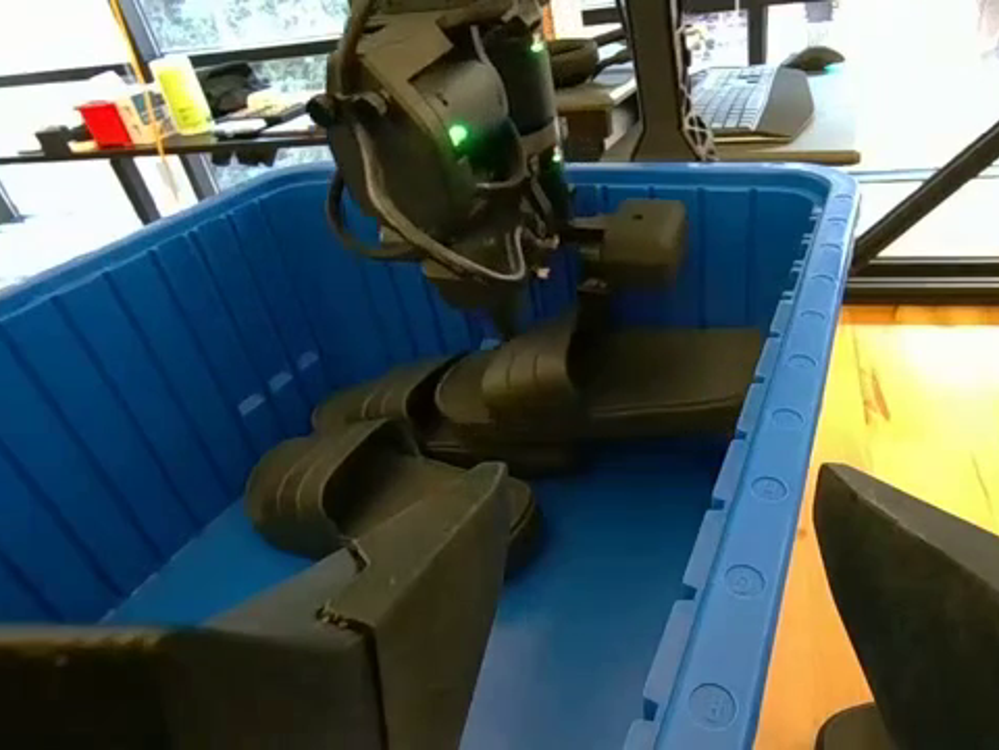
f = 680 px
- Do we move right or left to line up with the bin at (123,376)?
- Left
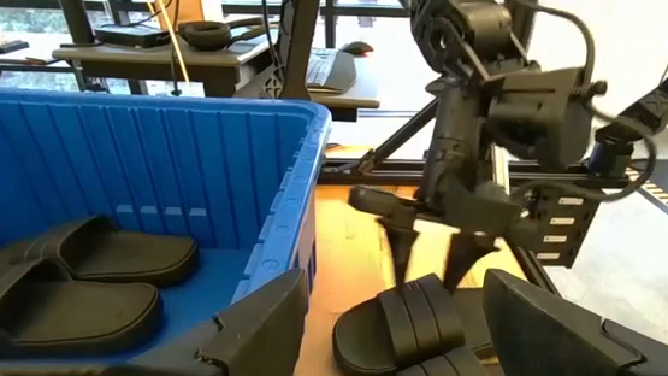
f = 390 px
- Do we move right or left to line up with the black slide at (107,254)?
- Left
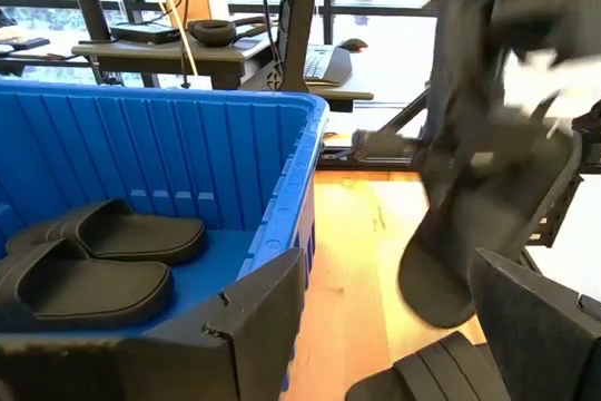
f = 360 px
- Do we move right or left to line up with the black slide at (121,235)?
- Left
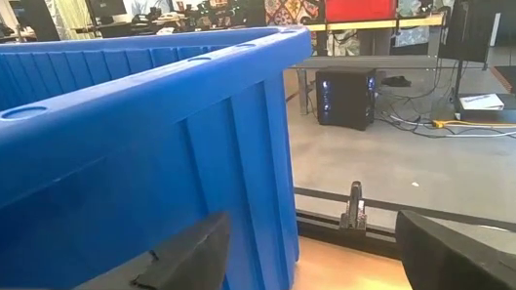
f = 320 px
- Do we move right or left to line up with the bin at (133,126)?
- Left
